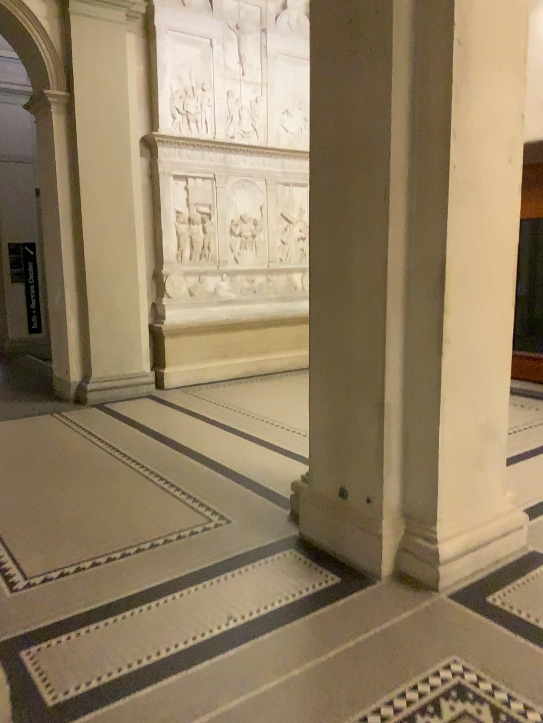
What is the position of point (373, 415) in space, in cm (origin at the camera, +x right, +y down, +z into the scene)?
(49, 29, 287)

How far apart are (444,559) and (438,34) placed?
2342mm

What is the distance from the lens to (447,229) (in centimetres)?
267

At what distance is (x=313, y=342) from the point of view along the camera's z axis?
315 centimetres

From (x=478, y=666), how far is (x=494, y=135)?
223 cm

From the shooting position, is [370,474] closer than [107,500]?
Yes

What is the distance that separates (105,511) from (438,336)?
2.20 m

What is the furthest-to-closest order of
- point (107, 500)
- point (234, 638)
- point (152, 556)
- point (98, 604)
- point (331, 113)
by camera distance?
point (107, 500)
point (152, 556)
point (331, 113)
point (98, 604)
point (234, 638)

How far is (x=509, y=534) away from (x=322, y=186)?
200 centimetres

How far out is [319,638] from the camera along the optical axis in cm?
240

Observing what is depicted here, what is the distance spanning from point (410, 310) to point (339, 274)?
0.39 meters

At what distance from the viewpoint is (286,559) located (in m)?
3.03

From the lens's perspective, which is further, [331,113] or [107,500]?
[107,500]

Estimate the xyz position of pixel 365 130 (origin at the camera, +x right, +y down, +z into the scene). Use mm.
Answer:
(420, -995, 2684)

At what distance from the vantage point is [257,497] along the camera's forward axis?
382 cm

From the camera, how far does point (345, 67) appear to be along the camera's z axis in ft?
9.07

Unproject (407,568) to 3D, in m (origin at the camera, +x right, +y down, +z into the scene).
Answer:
(0.64, 1.01, 2.84)

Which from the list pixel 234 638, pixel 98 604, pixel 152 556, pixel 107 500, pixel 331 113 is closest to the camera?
pixel 234 638

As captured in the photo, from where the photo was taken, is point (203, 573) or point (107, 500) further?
point (107, 500)

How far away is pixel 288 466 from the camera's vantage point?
14.5 feet

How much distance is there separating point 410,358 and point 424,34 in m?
1.43

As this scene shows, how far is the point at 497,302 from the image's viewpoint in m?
2.96

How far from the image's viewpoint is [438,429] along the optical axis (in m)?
2.82
